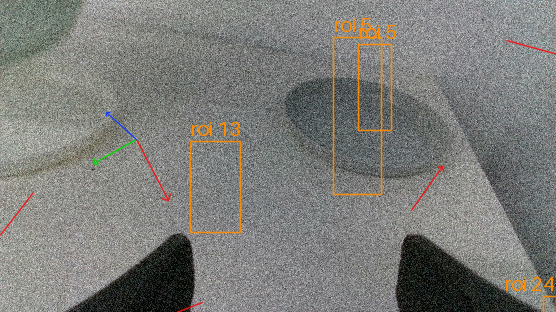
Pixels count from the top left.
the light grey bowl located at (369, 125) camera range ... 45.1 cm
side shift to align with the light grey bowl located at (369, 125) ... 9.9 cm right
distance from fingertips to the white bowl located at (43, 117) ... 35.3 cm
